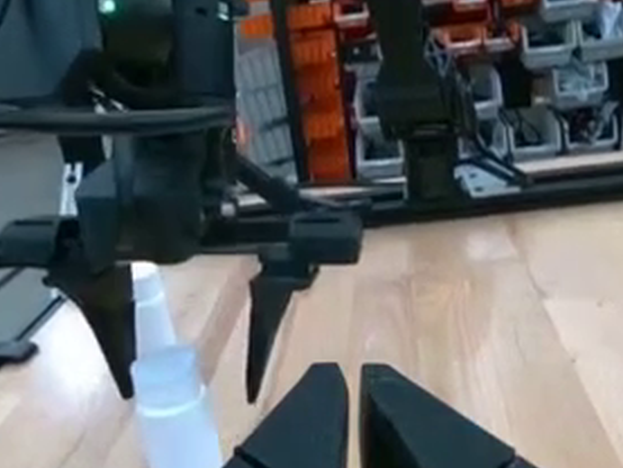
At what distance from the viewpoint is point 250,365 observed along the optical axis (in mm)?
376

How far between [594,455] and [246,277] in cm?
38.2

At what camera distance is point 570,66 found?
225.8cm

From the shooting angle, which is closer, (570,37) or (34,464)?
(34,464)

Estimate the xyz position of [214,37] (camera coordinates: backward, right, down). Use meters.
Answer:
(-0.344, -0.046, -0.092)

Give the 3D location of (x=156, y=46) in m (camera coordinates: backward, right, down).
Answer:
(-0.313, -0.067, -0.080)

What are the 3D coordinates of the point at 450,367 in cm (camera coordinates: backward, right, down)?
(-47.0, 8.9, 8.6)

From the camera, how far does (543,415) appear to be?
407mm

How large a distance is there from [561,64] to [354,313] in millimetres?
1909

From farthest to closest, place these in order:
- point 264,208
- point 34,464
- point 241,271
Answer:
1. point 264,208
2. point 241,271
3. point 34,464

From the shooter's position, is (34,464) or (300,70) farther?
(300,70)

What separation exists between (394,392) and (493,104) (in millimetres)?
2370

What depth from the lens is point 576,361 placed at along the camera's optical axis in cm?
45.7

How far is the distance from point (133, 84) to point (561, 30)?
7.189 ft

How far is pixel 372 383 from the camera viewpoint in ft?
0.315

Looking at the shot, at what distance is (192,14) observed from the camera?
33.6 cm

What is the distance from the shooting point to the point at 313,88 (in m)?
2.687

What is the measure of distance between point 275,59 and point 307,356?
2.285 meters

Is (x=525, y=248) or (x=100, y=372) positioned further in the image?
(x=525, y=248)

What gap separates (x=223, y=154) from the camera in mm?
350

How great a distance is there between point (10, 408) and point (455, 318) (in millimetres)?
328

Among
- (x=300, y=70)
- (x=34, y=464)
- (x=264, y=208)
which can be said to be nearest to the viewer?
(x=34, y=464)

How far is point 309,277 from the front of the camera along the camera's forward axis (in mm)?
352
